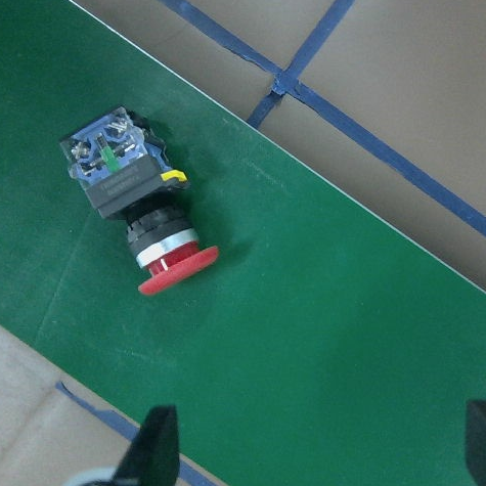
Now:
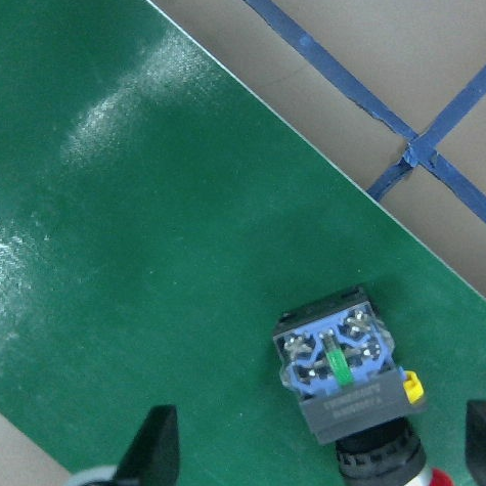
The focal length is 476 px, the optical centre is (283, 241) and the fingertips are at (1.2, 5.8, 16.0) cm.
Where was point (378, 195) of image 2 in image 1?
[255, 121]
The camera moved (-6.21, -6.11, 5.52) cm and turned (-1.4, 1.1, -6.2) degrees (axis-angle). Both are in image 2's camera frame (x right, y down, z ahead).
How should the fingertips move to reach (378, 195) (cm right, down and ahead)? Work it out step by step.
In image 1: (255, 121)
Lens distortion: small
Without the rotation = (255, 121) rotated by (1.4, -1.1, 6.2) degrees = (259, 106)
Shift in x = 259 - 378 = -119 px
Pixels from centre = 259 - 283 = -24 px
Depth = (focal length × move right - pixels from centre × move ahead) / shift = (476 × (-6.21) - (-24) × 5.52) / (-119) = (-2955.96 - (-132.48)) / (-119) = -2823.48 / (-119) = 23.7 cm
Right of the camera = (x - centre x) × depth / focal length = (378 - 283) × 23.7 / 476 = 4.7 cm
Down from the camera = (y - centre y) × depth / focal length = (195 - 241) × 23.7 / 476 = -2.3 cm
Offset = (right, down, depth) - fingertips = (4.7, -2.3, 23.7) - (1.2, 5.8, 16.0) = (3.5, -8.1, 7.7) cm
Between the fingers? no
